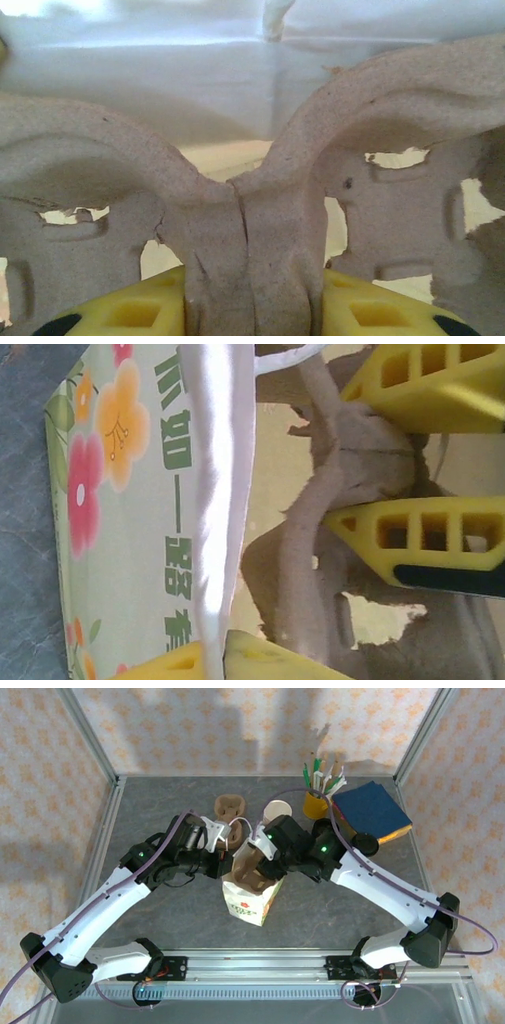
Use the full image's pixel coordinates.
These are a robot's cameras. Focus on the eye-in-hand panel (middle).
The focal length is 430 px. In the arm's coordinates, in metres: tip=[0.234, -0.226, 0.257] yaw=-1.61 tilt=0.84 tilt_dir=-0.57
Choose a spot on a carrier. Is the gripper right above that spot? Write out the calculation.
Carrier: at (334, 486)
Where the gripper would land: (65, 622)
Gap right in the picture ≈ 0.037 m
Gap up in the picture ≈ 0.043 m
Picture right, in the arm's axes = (cos(yaw), sin(yaw)) = (cos(-1.61), sin(-1.61)) = (-0.039, -0.999)
Picture up, in the arm's axes = (-sin(yaw), cos(yaw)) = (0.999, -0.039)
Move = gap right × picture right + gap up × picture up = 0.037 × (-0.039, -0.999) + 0.043 × (0.999, -0.039) = (0.042, -0.039) m
Goal = tip + move = (0.234, -0.226) + (0.042, -0.039) = (0.276, -0.265) m
Distance to move = √(0.042² + (-0.039)²) = 0.057 m
Lined up (within 0.02 m)? 0.057 ≥ 0.02, so no
